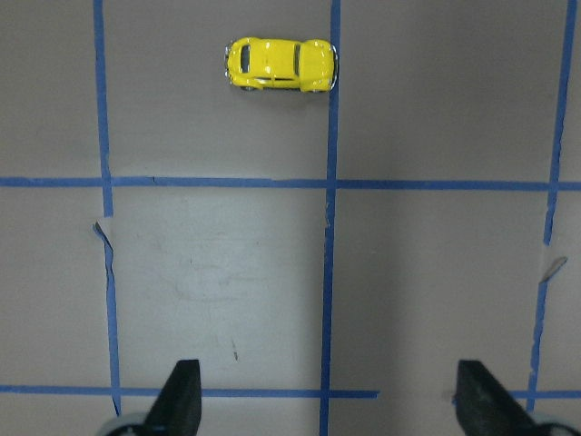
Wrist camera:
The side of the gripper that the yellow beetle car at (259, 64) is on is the left.
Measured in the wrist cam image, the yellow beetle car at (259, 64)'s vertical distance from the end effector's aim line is 178 millimeters up.
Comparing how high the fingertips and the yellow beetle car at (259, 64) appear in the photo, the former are lower.
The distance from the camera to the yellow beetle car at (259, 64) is 404 millimeters.
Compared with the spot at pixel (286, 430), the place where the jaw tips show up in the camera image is higher.
